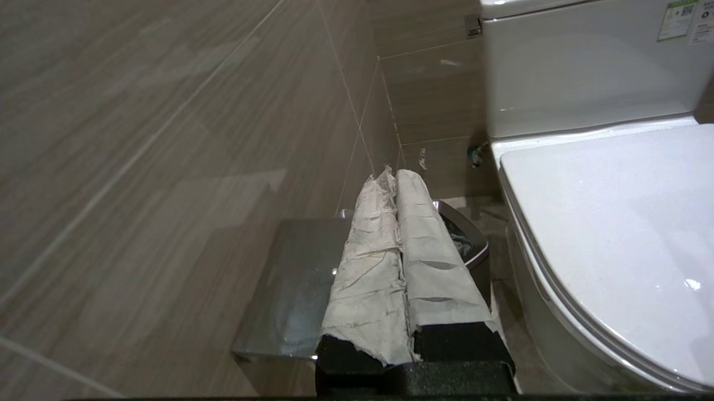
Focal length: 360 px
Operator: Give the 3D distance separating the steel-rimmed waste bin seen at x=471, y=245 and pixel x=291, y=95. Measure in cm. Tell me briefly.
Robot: Around 59.5 centimetres, point to point.
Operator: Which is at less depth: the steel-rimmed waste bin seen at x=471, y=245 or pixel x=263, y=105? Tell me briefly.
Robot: It's pixel x=263, y=105.
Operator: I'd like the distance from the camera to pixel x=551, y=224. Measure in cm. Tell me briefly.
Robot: Roughly 63.3 centimetres.
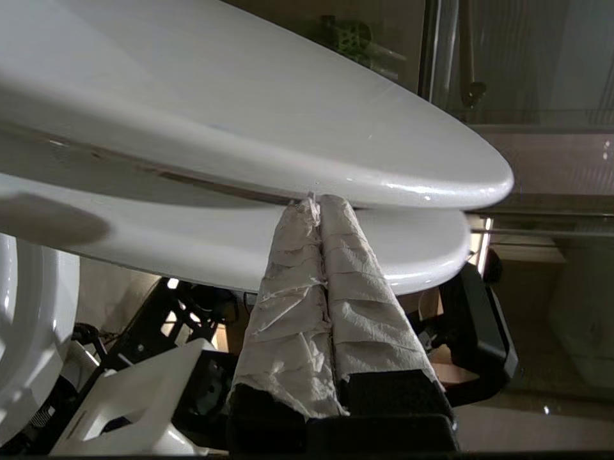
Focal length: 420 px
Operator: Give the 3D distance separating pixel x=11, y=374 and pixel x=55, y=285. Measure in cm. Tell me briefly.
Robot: Around 11.6 centimetres, point to point.
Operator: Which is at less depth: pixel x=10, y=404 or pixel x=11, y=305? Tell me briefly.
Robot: It's pixel x=10, y=404.
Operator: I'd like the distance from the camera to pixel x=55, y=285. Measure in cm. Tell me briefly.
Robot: Roughly 51.6 centimetres.
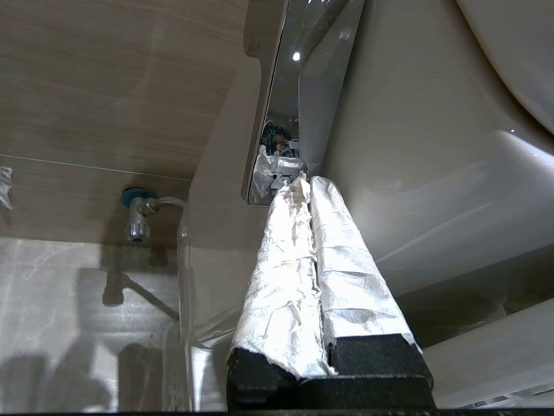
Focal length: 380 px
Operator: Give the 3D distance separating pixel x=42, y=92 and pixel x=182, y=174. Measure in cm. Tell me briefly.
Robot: Around 20.4 centimetres, point to point.
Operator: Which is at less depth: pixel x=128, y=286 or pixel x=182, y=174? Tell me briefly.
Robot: It's pixel x=182, y=174.
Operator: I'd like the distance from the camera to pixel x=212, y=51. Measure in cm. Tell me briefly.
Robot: Roughly 35.6 centimetres.
